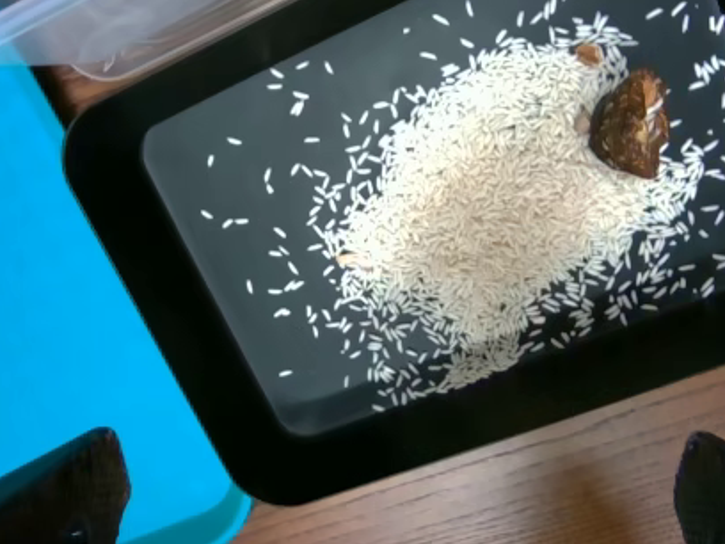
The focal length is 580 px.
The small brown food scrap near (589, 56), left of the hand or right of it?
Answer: I'd say right.
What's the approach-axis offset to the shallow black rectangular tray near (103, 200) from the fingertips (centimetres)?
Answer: 15.0 centimetres ahead.
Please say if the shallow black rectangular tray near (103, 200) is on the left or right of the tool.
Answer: Left.
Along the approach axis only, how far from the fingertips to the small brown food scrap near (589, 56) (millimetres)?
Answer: 170 millimetres from the fingertips.
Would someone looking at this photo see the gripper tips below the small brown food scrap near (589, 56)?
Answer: Yes.
